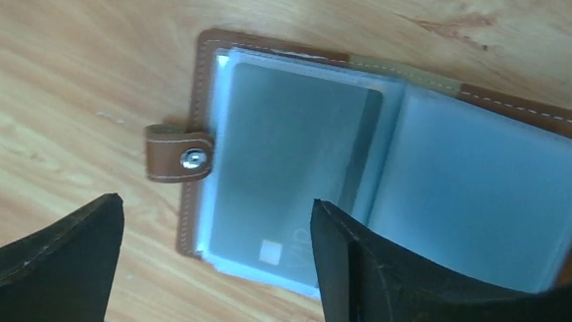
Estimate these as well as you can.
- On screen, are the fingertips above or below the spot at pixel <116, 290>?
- Above.
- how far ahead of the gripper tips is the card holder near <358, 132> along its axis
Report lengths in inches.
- Roughly 0.8 in.
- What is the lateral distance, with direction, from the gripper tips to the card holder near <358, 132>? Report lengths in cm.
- Right: 5.0 cm.
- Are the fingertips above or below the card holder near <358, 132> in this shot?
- Below.
